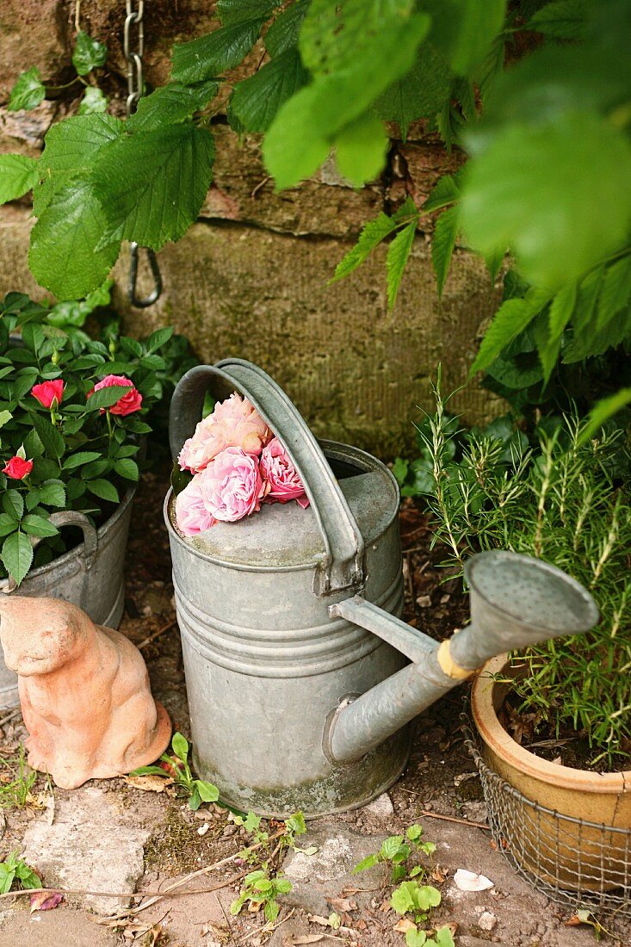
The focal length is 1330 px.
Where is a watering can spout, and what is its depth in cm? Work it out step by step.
Location: (451, 661)
Edges: (324, 735), (568, 576)
Size in pixels = sqrt((568 - 324)^2 + (735 - 576)^2) = 291 px
True size: about 22.2 cm
Distance from the camera = focal length * true size / size in pixels = 1330 * 22.2 / 291 = 101.5 cm
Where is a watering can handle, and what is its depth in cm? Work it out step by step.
Location: (300, 454)
Edges: (205, 366), (361, 585)
Size in pixels = sqrt((361 - 205)^2 + (585 - 366)^2) = 269 px
True size: about 23.6 cm
Distance from the camera = focal length * true size / size in pixels = 1330 * 23.6 / 269 = 116.7 cm
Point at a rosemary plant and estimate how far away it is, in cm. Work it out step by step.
Location: (566, 537)
Edges: (438, 392), (625, 764)
Size in pixels = sqrt((625 - 438)^2 + (764 - 392)^2) = 416 px
True size: about 36.3 cm
Distance from the camera = focal length * true size / size in pixels = 1330 * 36.3 / 416 = 116.1 cm
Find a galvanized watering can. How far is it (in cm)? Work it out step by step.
Location: (324, 621)
Edges: (248, 362), (377, 795)
Size in pixels = sqrt((377 - 248)^2 + (795 - 362)^2) = 452 px
True size: about 40.4 cm
Distance from the camera = focal length * true size / size in pixels = 1330 * 40.4 / 452 = 118.9 cm
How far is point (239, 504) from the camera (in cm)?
117.8
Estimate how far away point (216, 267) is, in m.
1.59
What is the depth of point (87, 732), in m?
1.30
